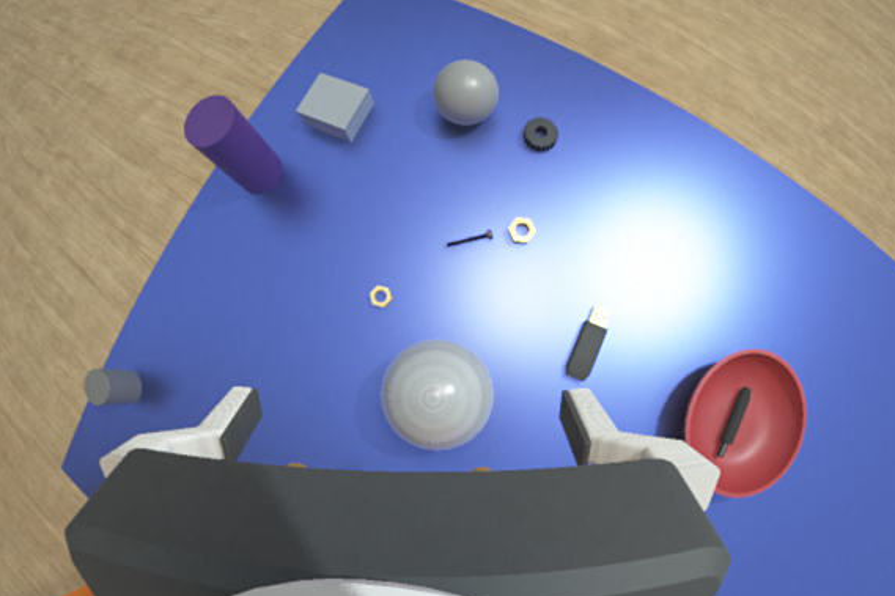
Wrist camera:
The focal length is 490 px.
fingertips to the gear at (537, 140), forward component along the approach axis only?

23.1 cm.

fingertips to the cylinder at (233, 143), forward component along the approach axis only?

17.2 cm.

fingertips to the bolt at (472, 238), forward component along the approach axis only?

20.6 cm.

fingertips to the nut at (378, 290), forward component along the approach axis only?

19.1 cm.

